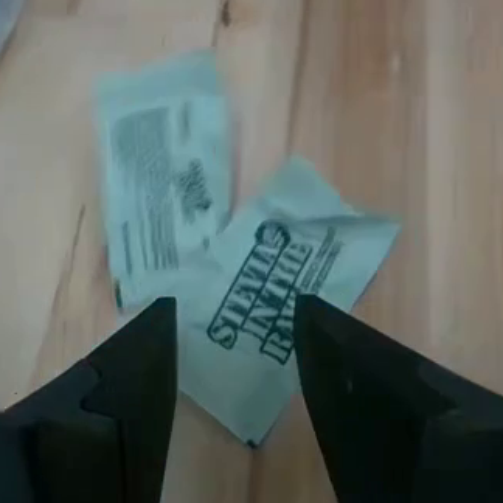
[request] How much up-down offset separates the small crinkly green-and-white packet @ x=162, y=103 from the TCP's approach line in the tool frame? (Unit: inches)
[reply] 1.6 in up
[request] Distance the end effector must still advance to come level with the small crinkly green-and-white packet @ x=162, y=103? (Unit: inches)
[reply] About 1.9 in
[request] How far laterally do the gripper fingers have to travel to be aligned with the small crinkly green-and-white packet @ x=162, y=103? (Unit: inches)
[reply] 0.8 in to the left
